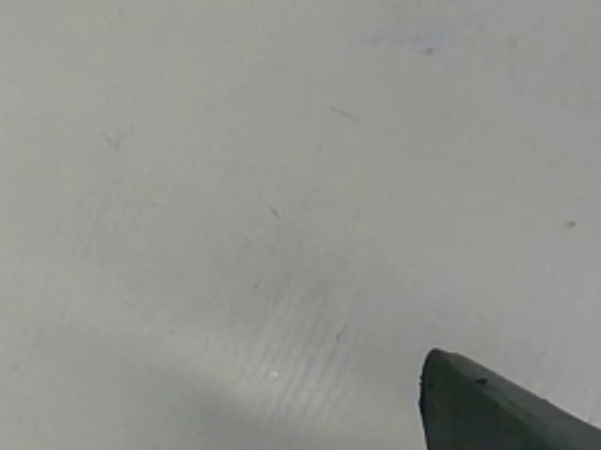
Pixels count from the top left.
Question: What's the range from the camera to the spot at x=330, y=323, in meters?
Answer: 0.32 meters

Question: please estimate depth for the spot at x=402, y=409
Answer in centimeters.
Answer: 31 centimeters

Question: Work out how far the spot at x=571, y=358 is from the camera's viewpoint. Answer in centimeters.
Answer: 31 centimeters

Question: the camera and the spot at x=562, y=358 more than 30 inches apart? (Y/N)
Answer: N

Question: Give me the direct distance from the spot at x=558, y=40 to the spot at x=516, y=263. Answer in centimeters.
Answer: 8 centimeters

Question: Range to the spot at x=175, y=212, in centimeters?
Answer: 33 centimeters

